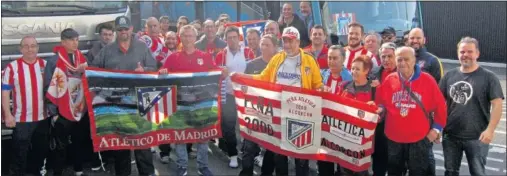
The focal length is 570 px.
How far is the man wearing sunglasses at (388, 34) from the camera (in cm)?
763.3
